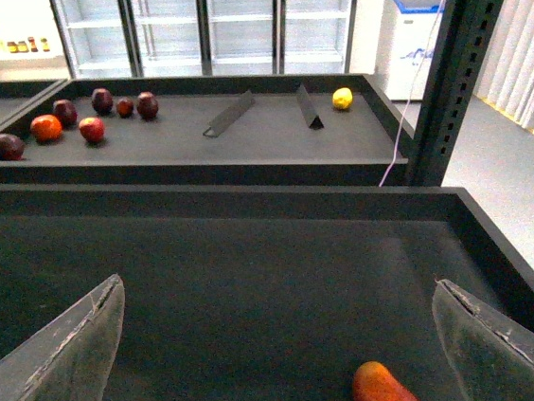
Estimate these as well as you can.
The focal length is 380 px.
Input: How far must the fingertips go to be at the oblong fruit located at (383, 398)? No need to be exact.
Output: 42 centimetres
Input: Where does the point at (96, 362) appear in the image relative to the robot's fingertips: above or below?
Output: below
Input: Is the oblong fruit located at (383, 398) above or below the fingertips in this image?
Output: below
